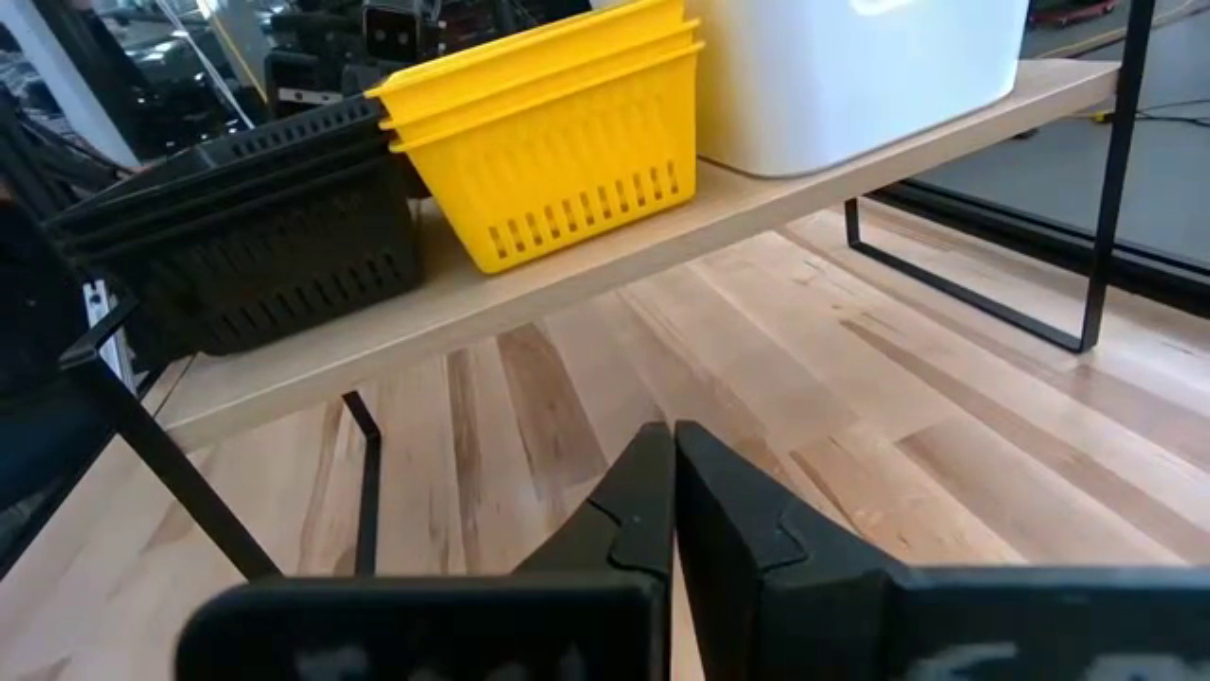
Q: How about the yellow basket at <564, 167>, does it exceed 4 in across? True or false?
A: false
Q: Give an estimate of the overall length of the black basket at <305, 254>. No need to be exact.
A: About 4 in, I think.
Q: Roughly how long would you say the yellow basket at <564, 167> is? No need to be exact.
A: It's 4 in long.
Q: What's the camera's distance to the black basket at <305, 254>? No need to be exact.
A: It's about 9 in away.
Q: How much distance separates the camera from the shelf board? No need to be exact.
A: About 8 in.
